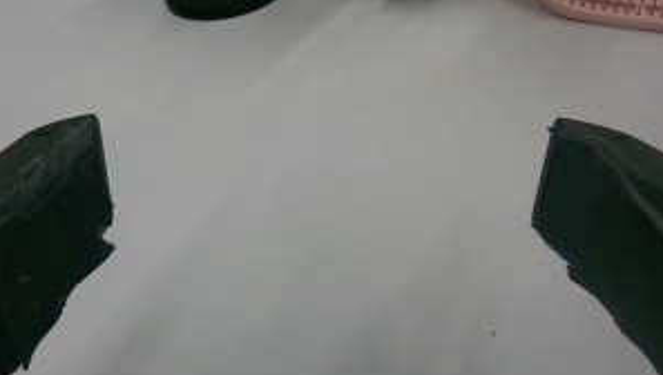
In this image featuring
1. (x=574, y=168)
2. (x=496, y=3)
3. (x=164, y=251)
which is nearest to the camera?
(x=574, y=168)

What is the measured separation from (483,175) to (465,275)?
1.82 inches

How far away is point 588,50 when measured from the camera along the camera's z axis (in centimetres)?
23.9

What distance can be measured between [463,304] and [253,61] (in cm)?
16.7

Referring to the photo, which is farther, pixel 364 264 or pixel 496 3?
pixel 496 3

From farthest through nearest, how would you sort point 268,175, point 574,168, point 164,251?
1. point 268,175
2. point 164,251
3. point 574,168

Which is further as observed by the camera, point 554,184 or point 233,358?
point 233,358

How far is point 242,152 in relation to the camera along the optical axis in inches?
8.17

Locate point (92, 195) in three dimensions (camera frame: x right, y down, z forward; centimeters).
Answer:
(-4.3, 0.1, 8.4)

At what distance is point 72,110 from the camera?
23.9 cm

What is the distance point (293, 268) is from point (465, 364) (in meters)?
0.060

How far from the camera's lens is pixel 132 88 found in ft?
0.814

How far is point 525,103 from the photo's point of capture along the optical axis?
0.706 ft

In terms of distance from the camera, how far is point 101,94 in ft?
0.808

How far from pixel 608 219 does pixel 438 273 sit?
86 mm

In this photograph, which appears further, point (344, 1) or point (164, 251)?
point (344, 1)

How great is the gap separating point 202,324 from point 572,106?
173 millimetres

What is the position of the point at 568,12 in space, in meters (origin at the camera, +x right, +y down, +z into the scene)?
(0.122, -0.091, 0.257)

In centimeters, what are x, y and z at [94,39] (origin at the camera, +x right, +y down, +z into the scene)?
(-14.9, -9.4, 28.9)

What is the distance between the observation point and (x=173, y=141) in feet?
0.710

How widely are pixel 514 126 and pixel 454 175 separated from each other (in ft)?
0.128

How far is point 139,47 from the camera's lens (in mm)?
276

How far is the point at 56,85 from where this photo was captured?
0.257 meters
